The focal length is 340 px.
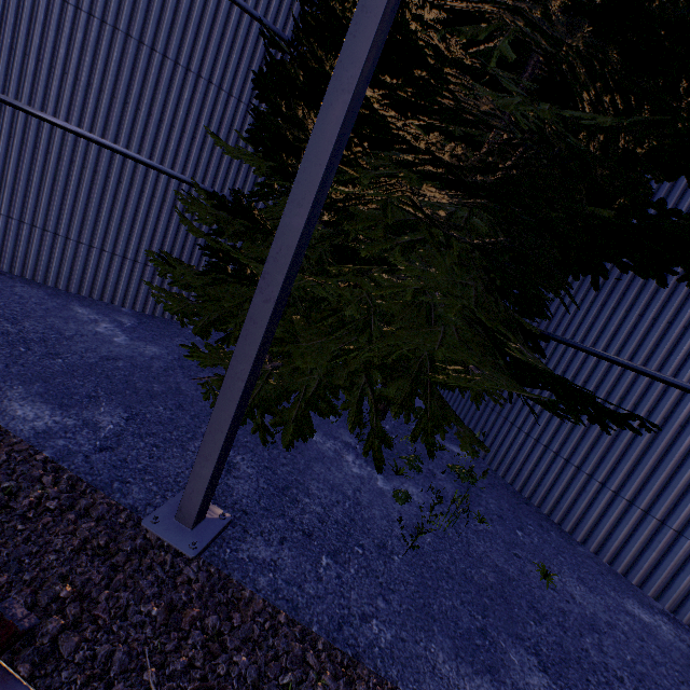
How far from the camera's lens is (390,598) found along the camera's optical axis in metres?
3.04

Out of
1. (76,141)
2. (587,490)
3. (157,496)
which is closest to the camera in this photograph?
(157,496)

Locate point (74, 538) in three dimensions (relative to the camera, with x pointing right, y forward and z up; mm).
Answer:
(-1829, 2336, -1310)

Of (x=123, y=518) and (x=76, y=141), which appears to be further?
(x=76, y=141)

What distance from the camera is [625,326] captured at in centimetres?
553

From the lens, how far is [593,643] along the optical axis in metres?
3.51

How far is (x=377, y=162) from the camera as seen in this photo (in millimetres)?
5188

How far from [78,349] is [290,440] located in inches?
132

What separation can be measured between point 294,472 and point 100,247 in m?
5.79

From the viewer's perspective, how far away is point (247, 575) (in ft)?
8.89

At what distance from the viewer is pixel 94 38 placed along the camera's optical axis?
18.4 ft

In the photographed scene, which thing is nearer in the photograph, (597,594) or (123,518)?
(123,518)

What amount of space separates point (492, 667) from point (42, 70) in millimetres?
9781

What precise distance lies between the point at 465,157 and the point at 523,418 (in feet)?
17.5

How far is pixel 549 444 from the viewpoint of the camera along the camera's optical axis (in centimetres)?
605

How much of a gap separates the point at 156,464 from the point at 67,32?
7040 millimetres

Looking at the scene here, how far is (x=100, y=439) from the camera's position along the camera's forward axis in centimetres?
343

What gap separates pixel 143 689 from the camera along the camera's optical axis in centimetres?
173

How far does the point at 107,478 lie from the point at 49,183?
592 cm

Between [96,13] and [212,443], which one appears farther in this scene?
[96,13]

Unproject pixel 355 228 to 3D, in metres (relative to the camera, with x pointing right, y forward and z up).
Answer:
(0.13, 4.38, 1.48)

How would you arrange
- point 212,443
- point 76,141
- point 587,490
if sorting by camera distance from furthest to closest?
point 76,141 → point 587,490 → point 212,443

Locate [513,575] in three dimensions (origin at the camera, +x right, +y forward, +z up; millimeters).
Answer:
(1964, 4016, -2679)
